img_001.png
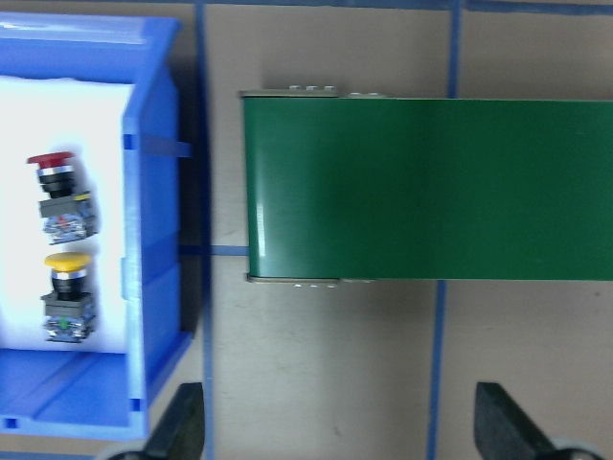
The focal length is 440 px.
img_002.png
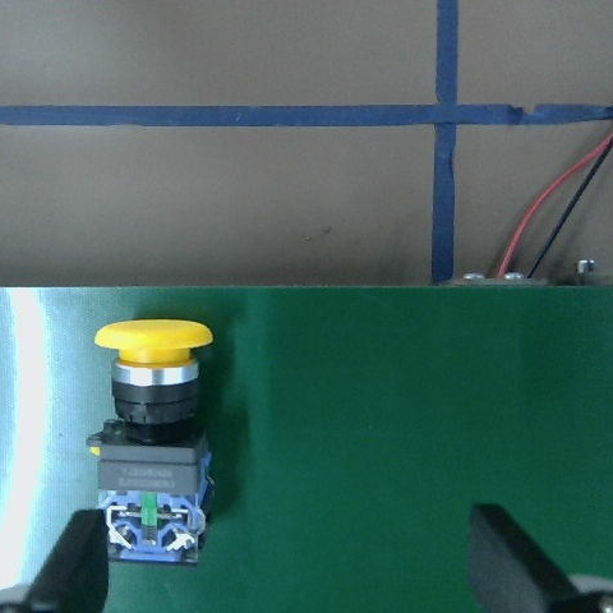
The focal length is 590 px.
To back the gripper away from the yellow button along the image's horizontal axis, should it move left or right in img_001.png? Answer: Right.
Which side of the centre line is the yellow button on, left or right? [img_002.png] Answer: Left.
